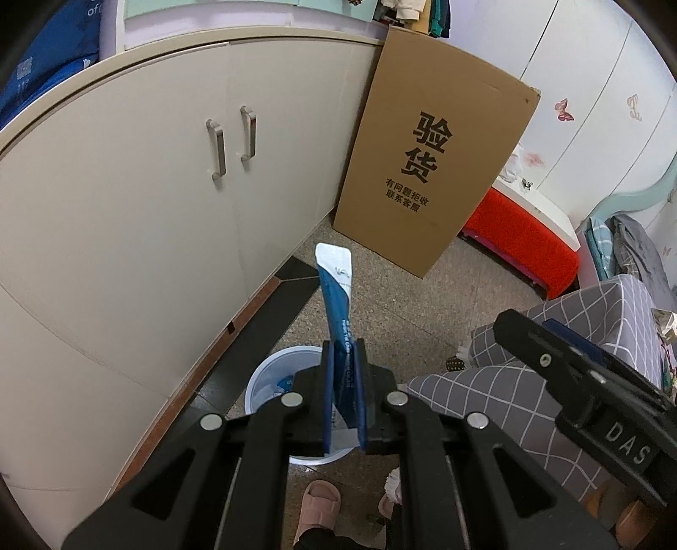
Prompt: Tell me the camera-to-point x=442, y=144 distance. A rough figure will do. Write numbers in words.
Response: Six hundred twenty-five millimetres.

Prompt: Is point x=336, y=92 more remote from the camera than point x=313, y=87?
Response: Yep.

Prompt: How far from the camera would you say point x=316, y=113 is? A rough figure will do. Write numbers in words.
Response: Five hundred three millimetres.

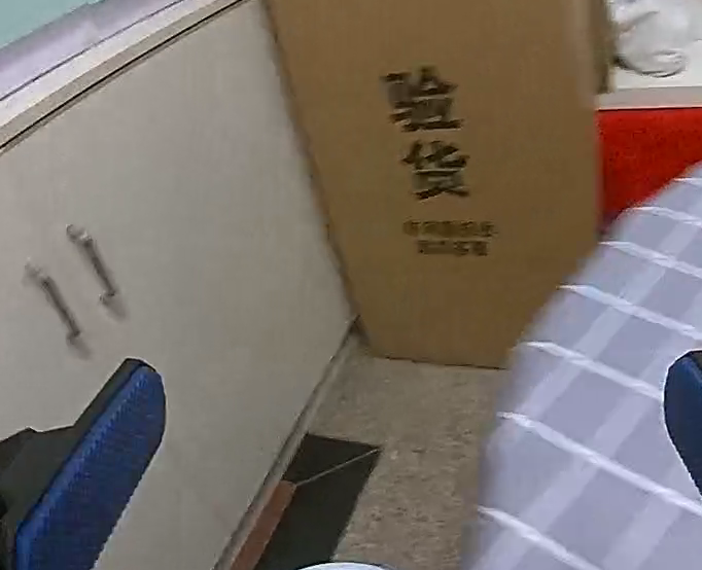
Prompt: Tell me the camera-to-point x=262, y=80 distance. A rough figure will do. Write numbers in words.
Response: Nine hundred forty-three millimetres.

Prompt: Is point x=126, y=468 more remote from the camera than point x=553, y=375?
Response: Nope.

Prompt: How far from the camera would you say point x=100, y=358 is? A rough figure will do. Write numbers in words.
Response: Seven hundred four millimetres.

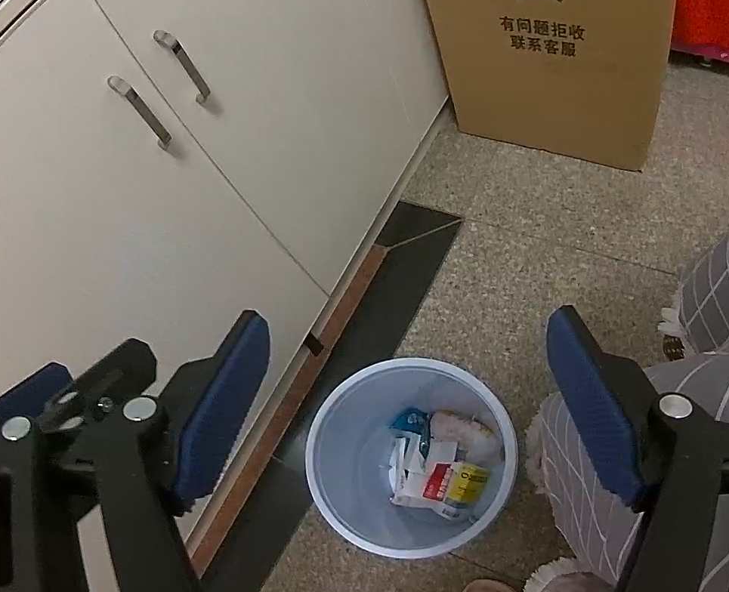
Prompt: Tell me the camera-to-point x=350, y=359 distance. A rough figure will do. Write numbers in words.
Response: Eight hundred eighty-one millimetres.

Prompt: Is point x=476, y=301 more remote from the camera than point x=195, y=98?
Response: Yep.

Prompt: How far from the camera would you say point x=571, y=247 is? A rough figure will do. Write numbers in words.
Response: Eight hundred fifteen millimetres.

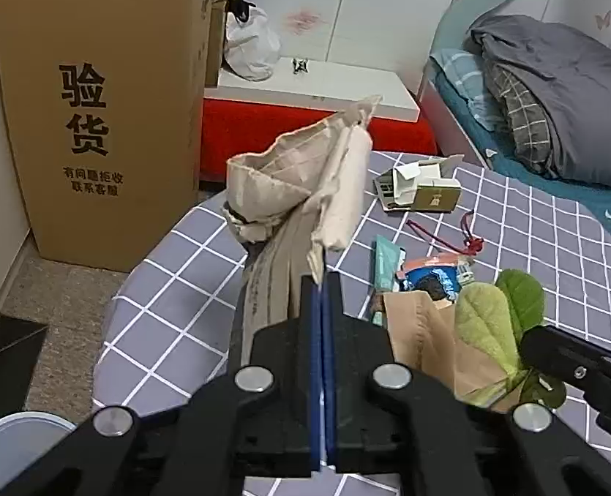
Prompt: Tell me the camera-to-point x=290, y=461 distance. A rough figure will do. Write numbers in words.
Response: Seventy-two millimetres.

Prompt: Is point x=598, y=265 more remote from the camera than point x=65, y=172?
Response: Nope.

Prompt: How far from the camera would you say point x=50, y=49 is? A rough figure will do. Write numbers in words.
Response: Seven hundred thirty-five millimetres.

